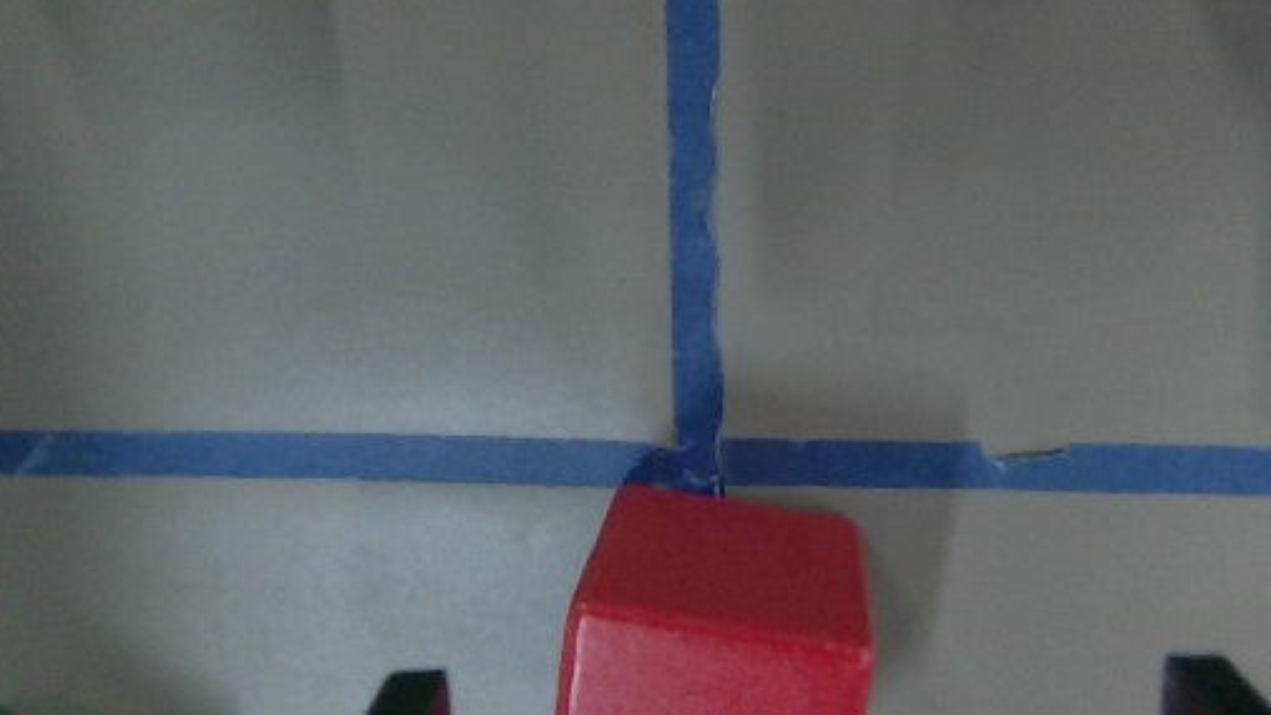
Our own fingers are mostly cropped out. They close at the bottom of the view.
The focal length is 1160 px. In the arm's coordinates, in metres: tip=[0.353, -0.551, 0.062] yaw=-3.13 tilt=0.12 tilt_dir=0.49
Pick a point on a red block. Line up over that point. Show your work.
Red block: pixel (721, 650)
Where the gripper would land: (808, 595)
Offset right in the image ≈ -0.014 m
Offset up in the image ≈ -0.004 m
Image right, in the arm's axes = (cos(yaw), sin(yaw)) = (cos(-3.13), sin(-3.13)) = (-1.000, -0.012)
Image up, in the arm's axes = (-sin(yaw), cos(yaw)) = (0.012, -1.000)
Move = offset right · image right + offset up · image up = -0.014 · (-1.000, -0.012) + (-0.004) · (0.012, -1.000) = (0.014, 0.004) m
New position = tip + move = (0.353, -0.551) + (0.014, 0.004) = (0.367, -0.547) m
Distance to move = √(0.014² + 0.004²) = 0.015 m
Lined up already (within 0.02 m)? 0.015 < 0.02, so yes
